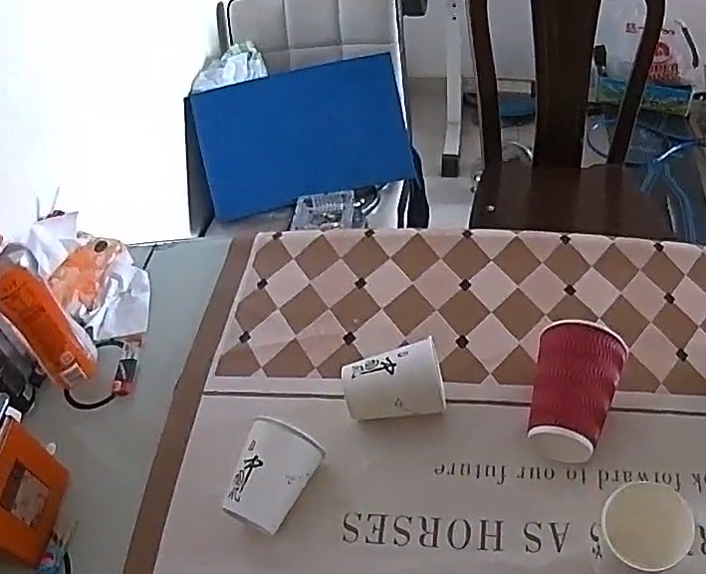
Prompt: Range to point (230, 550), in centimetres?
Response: About 51.9 centimetres from the camera.

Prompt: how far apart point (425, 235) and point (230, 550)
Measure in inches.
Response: Roughly 17.7 inches.

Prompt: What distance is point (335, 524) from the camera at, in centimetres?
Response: Point (335, 524) sits about 52.4 centimetres away.

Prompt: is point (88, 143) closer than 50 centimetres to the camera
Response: no

